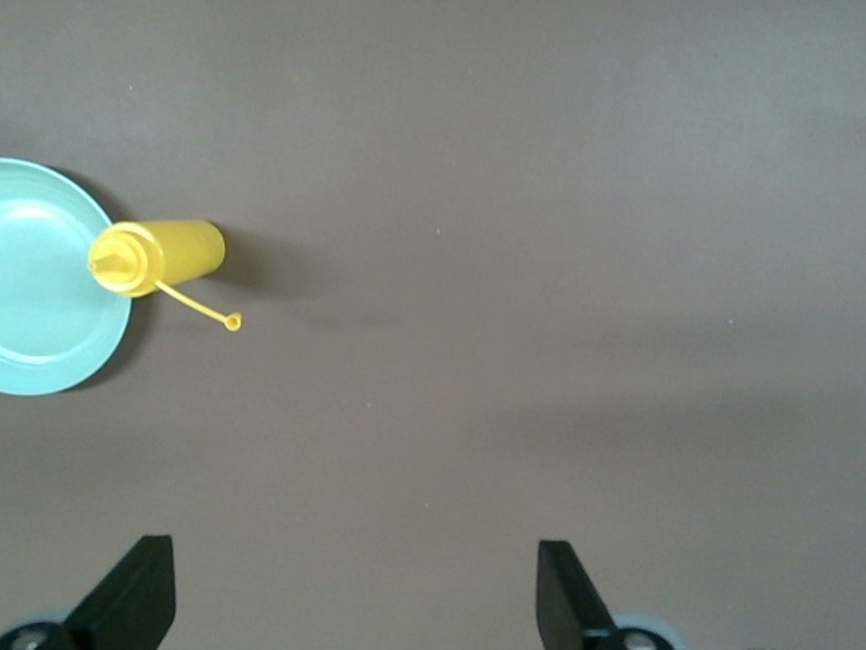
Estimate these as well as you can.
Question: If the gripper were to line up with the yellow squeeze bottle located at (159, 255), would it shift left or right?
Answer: left

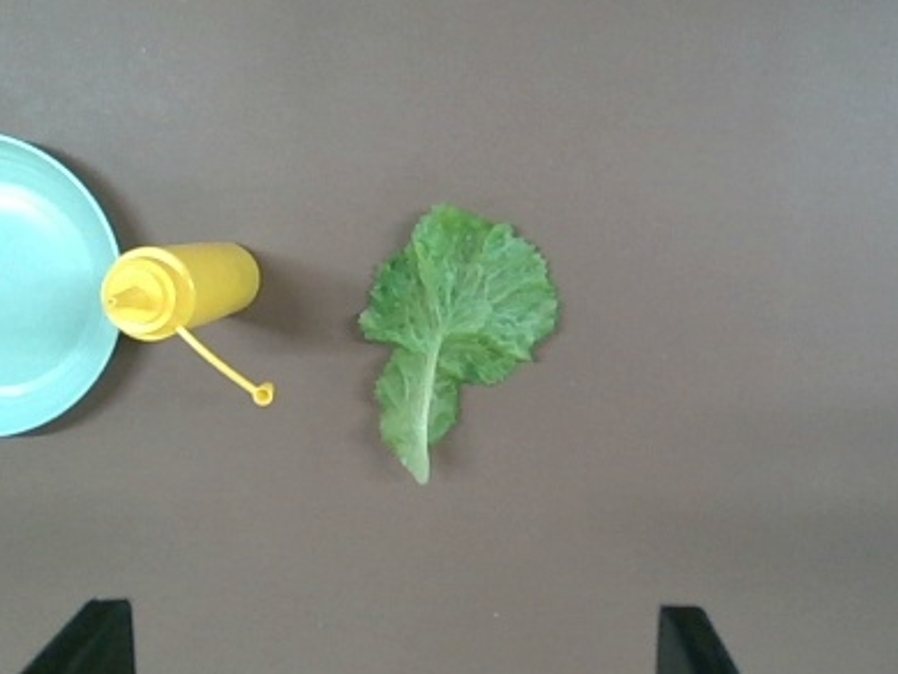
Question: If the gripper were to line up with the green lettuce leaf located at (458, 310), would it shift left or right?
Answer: right

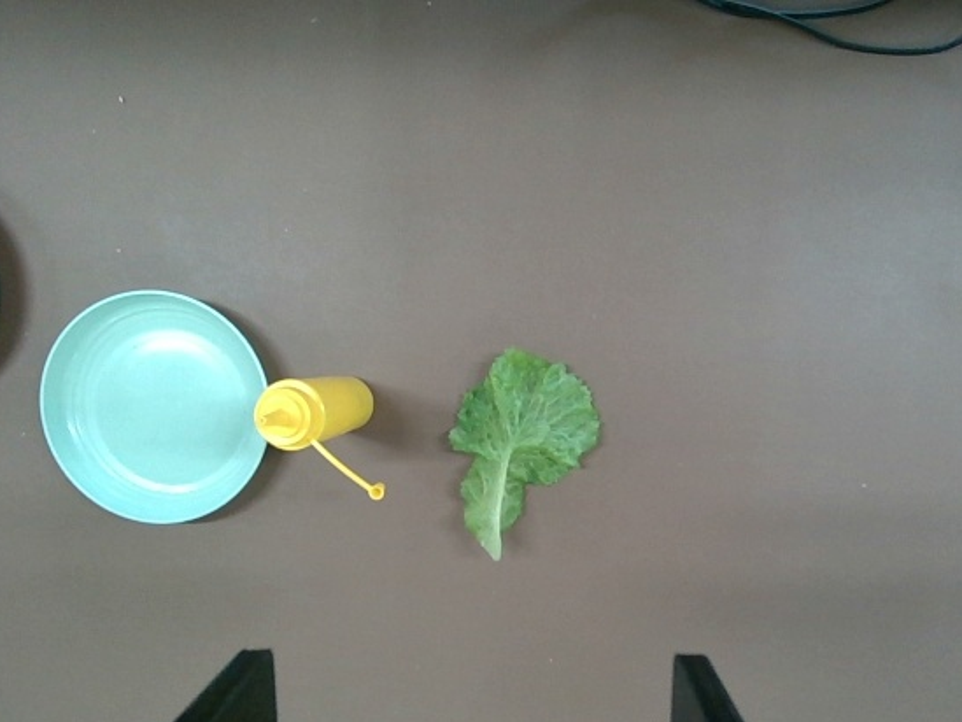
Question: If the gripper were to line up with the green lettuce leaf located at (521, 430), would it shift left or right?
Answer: right

